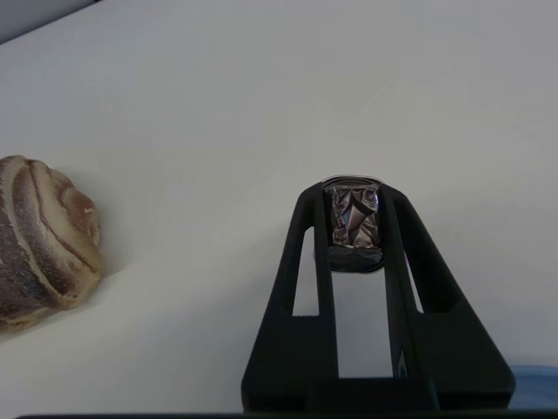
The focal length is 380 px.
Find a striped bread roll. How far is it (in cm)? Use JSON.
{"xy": [15, 247], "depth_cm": 14.1}
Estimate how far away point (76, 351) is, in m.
0.173
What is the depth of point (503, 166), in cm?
17.2
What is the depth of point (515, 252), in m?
0.166
